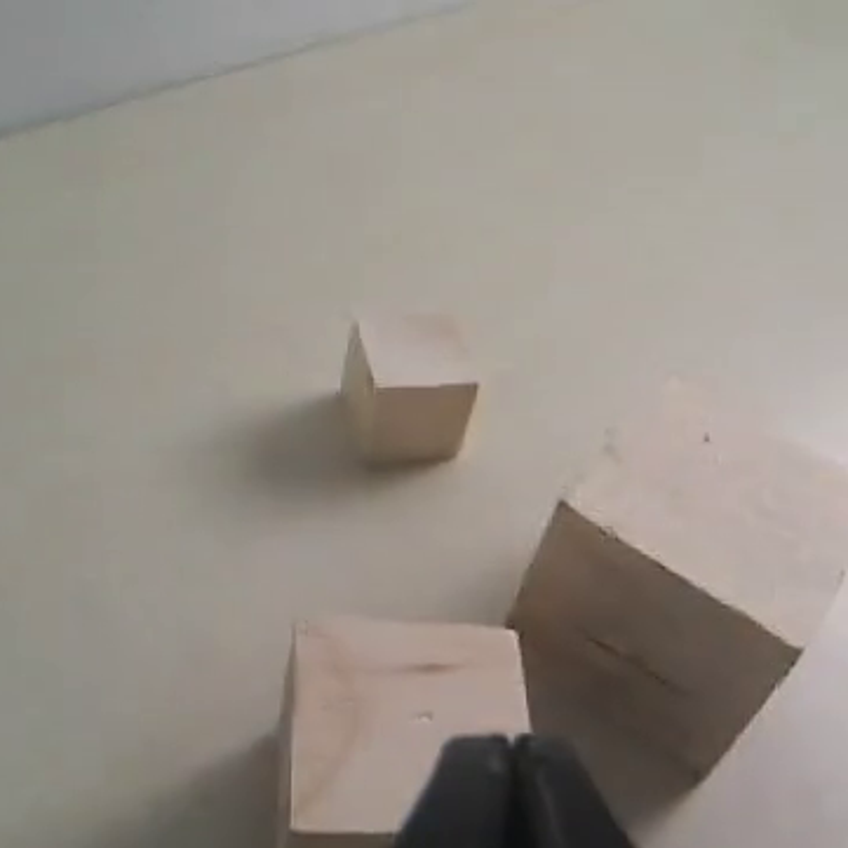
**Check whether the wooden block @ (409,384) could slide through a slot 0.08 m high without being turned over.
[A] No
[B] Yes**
B

